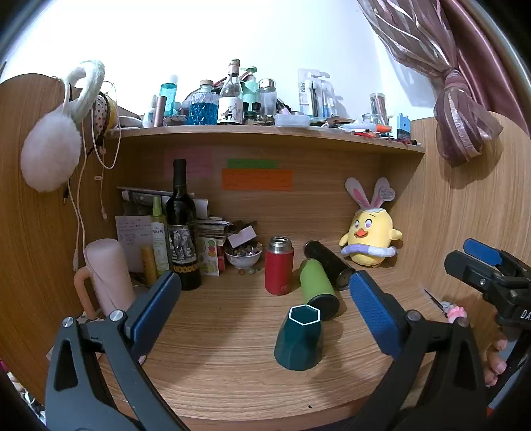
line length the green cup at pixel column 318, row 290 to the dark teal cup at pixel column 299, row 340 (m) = 0.13
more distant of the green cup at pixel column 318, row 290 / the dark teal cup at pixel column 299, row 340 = green cup
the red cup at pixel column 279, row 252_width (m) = 0.06
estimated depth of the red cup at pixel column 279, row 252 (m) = 0.41
